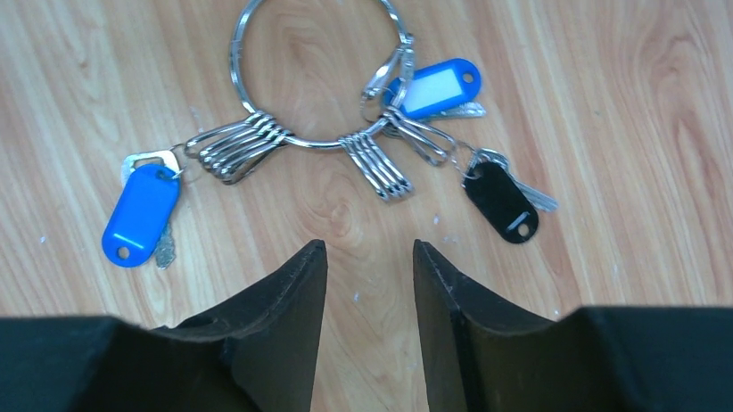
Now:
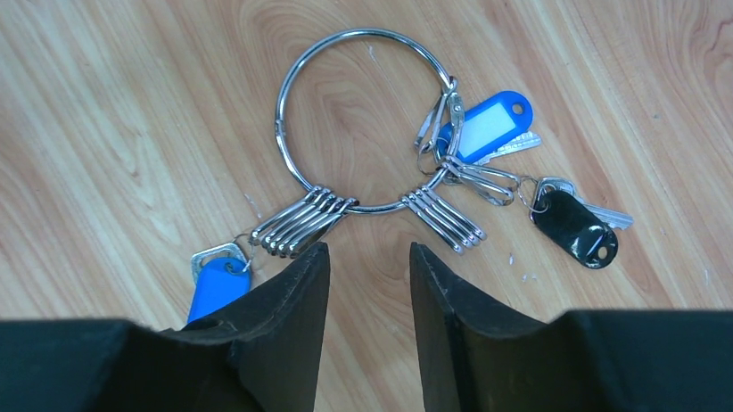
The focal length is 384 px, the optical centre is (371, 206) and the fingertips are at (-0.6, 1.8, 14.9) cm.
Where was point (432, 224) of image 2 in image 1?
[365, 169]
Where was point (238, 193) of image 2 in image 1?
[184, 103]
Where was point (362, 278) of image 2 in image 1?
[289, 209]
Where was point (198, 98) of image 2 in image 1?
[160, 4]
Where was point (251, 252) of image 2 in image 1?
[184, 163]
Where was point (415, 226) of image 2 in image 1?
[349, 169]
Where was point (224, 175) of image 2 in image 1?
[173, 84]
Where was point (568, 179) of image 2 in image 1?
[504, 154]
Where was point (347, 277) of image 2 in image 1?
[275, 205]
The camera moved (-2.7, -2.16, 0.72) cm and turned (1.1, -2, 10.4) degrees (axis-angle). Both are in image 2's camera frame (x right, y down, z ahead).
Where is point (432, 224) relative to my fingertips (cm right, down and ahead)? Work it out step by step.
Match in image 1: (365, 169)
Lens distortion: small
With the camera's turn undone = (365, 169) rotated by (-1.1, 2, -10.4) degrees = (372, 177)
Disparity in x = 372 - 432 = -60 px
Pixels from centre = 372 - 371 = 1 px
Depth = (focal length · move right - pixels from centre · move ahead) / disparity = (384 · (-2.7) - 1 · 0.72) / (-60) = (-1036.8 - 0.72) / (-60) = -1037.52 / (-60) = 17.3 cm
Right of the camera = (x - centre x) · depth / focal length = (432 - 371) · 17.3 / 384 = 2.7 cm
Down from the camera = (y - centre y) · depth / focal length = (224 - 206) · 17.3 / 384 = 0.8 cm
From the fingertips = (right, down, depth) - fingertips = (2.7, 0.8, 17.3) - (-0.6, 1.8, 14.9) = (3.3, -1.0, 2.4) cm
Between the fingers? no
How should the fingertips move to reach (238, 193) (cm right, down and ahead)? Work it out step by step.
Match in image 1: (184, 103)
Lens distortion: small
With the camera's turn undone = (184, 103) rotated by (-1.1, 2, -10.4) degrees = (187, 146)
Disparity in x = 187 - 238 = -51 px
Pixels from centre = 187 - 371 = -184 px
Depth = (focal length · move right - pixels from centre · move ahead) / disparity = (384 · (-2.7) - (-184) · 0.72) / (-51) = (-1036.8 - (-132.48)) / (-51) = -904.32 / (-51) = 17.7 cm
Right of the camera = (x - centre x) · depth / focal length = (238 - 371) · 17.7 / 384 = -6.1 cm
Down from the camera = (y - centre y) · depth / focal length = (193 - 206) · 17.7 / 384 = -0.6 cm
From the fingertips = (right, down, depth) - fingertips = (-6.1, -0.6, 17.7) - (-0.6, 1.8, 14.9) = (-5.5, -2.4, 2.8) cm
Between the fingers? no
